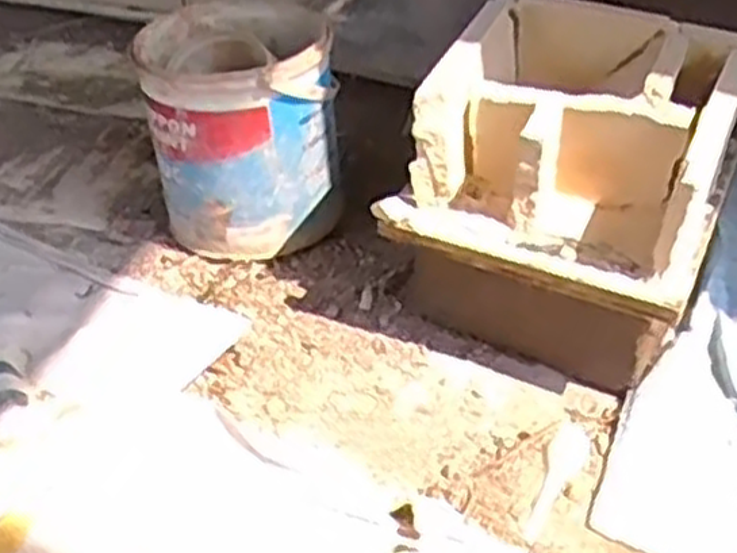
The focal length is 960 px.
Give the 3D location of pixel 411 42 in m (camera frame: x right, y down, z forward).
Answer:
(0.051, -0.274, 1.141)

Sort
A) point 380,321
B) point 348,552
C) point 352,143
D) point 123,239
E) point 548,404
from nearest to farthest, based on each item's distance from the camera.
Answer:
point 348,552, point 548,404, point 380,321, point 123,239, point 352,143

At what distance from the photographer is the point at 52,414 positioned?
765 millimetres

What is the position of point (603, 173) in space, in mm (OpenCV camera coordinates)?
(180, -78, 739)

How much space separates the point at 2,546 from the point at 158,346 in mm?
221

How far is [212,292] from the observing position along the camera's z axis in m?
0.886

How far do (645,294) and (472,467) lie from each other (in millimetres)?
180

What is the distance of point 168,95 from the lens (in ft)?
2.709

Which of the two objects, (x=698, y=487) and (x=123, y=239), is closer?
(x=698, y=487)

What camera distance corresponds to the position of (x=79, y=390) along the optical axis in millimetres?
784

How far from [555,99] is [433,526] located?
0.325 m

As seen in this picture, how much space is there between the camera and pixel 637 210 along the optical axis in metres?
0.743

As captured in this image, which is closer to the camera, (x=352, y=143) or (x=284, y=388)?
(x=284, y=388)

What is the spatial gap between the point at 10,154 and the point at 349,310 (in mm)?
481

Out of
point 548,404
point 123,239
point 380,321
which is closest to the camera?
point 548,404

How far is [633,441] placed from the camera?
28.25 inches

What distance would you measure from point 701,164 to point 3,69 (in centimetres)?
89.5

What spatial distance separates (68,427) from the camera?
2.489ft

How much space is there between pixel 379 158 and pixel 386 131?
4.3 centimetres

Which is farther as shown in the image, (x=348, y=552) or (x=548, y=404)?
(x=548, y=404)

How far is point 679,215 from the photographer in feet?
2.112

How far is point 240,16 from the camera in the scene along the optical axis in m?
0.942

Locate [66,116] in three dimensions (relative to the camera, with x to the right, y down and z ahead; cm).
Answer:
(-35.8, -18.9, 115.7)
